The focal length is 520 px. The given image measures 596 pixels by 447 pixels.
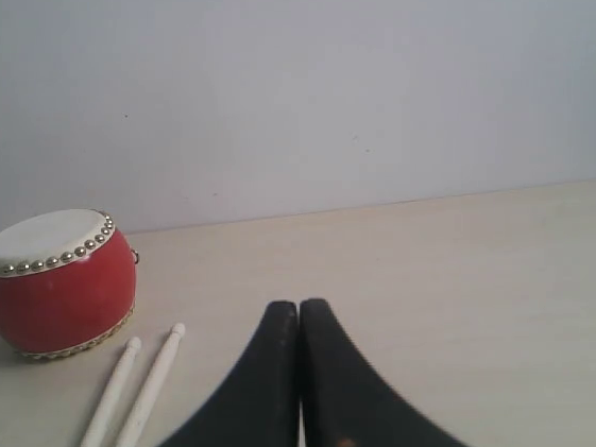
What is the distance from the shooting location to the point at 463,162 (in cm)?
68.9

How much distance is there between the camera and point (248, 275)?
0.58 metres

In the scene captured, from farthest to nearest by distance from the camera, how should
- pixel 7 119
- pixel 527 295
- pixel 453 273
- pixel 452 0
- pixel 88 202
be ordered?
pixel 88 202
pixel 7 119
pixel 452 0
pixel 453 273
pixel 527 295

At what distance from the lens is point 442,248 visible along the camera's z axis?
0.59 meters

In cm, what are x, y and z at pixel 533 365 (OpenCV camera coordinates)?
(18.1, 10.9, 41.6)

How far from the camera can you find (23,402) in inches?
17.53

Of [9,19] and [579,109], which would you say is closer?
[9,19]

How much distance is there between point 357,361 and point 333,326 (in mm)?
14

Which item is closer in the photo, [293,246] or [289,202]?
[293,246]

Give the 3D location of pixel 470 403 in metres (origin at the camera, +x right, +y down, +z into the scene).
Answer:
(0.124, 0.129, 0.390)

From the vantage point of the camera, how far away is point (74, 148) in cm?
66.0

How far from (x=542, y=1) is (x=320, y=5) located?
0.25 meters

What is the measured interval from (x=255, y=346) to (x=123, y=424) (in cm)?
36.4

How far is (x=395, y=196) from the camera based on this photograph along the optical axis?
27.96 inches

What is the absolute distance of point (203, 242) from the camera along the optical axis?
2.193 feet

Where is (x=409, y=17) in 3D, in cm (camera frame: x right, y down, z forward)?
(12.8, -23.8, 59.6)

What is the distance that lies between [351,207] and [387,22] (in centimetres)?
24.1

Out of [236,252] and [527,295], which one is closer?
[527,295]

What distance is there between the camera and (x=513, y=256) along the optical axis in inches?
22.01

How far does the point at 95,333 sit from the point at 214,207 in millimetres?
258

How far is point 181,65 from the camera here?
61.4 centimetres

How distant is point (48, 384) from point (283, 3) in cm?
45.3

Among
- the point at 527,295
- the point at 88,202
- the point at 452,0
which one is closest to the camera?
the point at 527,295
